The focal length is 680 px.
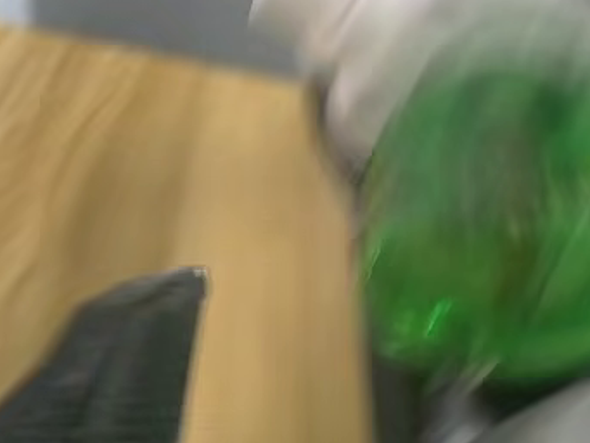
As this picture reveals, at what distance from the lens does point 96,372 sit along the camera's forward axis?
7.0cm

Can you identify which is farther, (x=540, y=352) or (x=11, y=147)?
(x=11, y=147)

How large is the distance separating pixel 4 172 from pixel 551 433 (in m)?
0.333

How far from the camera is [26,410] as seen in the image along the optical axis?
66mm

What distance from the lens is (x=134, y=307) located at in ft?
0.270

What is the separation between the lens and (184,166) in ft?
1.371

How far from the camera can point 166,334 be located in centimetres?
8.6

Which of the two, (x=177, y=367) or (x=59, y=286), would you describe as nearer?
(x=177, y=367)

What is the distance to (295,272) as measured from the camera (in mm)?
362

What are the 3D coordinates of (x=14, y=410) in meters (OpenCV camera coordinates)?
(-0.026, 0.018, 0.067)

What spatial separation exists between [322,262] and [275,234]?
3.1 centimetres

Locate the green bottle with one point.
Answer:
(519, 231)

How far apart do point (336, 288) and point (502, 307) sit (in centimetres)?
26.9

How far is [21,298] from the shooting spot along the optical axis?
32.3 centimetres

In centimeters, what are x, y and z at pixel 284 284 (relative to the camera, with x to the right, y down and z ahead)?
(-0.5, 3.2, 35.4)

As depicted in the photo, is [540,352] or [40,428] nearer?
[40,428]

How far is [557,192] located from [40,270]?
293 mm

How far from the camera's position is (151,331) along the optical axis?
0.082 m
